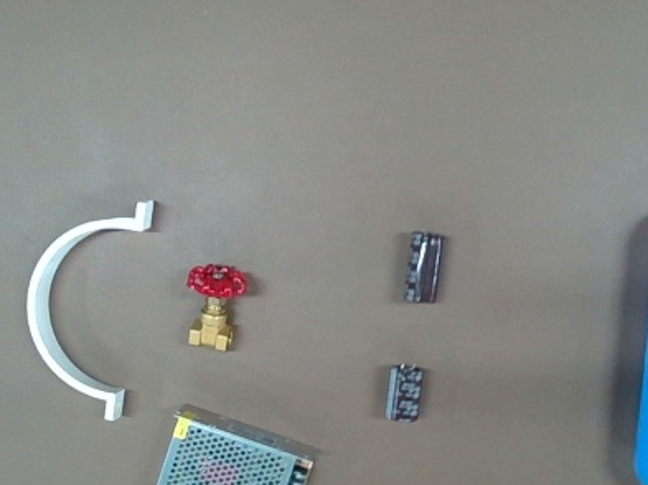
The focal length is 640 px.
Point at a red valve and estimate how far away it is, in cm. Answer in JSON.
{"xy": [216, 281], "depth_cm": 55.4}
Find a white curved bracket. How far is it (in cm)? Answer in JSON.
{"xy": [139, 223], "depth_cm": 55.8}
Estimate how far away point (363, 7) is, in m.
0.564
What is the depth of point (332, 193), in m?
0.579
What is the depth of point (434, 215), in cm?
58.3
